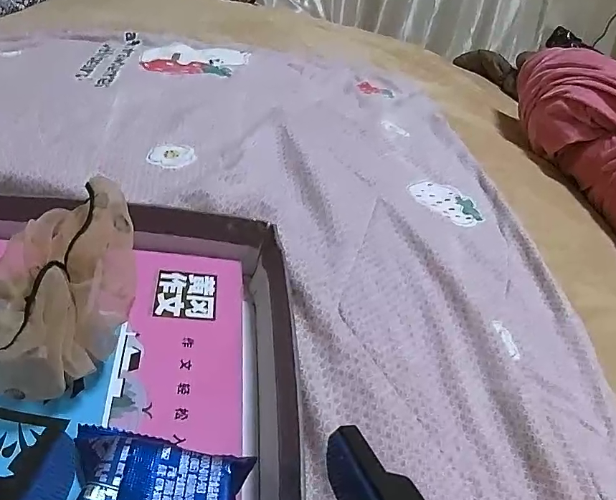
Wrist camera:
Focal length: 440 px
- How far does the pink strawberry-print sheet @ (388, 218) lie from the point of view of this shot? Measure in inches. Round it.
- About 13 inches
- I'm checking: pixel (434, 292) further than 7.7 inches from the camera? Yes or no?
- Yes
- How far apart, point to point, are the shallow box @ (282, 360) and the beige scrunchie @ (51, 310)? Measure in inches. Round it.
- About 4 inches
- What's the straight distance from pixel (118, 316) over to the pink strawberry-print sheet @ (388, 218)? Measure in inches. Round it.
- About 9 inches
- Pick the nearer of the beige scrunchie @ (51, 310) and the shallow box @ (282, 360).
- The beige scrunchie
